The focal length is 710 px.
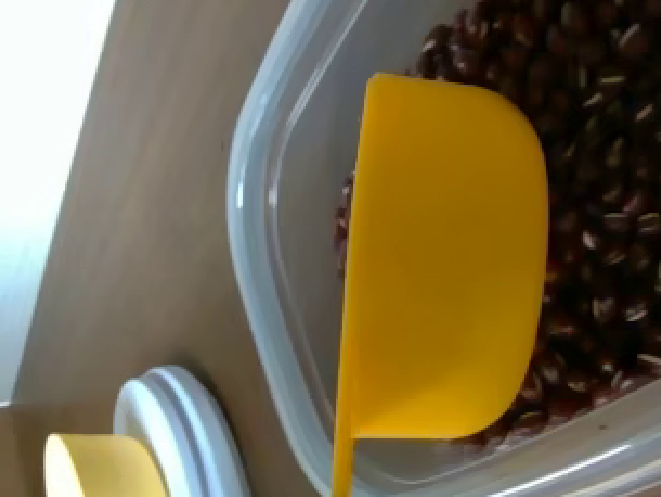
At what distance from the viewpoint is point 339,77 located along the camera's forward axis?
17.5cm

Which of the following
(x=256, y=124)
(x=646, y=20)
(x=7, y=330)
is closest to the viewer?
(x=646, y=20)

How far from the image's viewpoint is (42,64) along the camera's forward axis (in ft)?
1.825

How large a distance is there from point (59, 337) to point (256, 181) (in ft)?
2.190

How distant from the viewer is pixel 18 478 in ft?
3.748

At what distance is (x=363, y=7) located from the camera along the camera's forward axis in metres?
0.159

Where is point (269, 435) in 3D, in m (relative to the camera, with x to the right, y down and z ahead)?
(-0.031, 0.097, 0.362)

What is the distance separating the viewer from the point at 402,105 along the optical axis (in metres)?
0.118

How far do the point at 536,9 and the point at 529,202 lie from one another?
2.05 inches

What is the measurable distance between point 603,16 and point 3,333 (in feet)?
3.179

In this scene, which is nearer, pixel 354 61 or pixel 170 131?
pixel 354 61

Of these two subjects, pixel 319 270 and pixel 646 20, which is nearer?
pixel 646 20

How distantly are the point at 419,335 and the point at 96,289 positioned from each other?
0.578 meters

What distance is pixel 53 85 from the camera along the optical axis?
1.905ft

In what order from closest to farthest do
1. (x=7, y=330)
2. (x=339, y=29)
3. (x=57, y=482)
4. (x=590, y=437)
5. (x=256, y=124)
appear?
(x=590, y=437) → (x=339, y=29) → (x=256, y=124) → (x=57, y=482) → (x=7, y=330)

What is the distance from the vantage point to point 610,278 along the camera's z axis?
140 mm

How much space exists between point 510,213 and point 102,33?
19.87 inches

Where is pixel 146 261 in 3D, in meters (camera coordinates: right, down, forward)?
(-0.132, 0.010, 0.513)

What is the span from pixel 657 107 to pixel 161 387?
1.114 ft

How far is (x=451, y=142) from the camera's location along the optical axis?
0.114 m

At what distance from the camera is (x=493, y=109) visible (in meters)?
0.120

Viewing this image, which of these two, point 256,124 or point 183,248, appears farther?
point 183,248

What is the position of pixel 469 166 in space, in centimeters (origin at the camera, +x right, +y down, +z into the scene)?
(2.2, -1.3, 11.3)
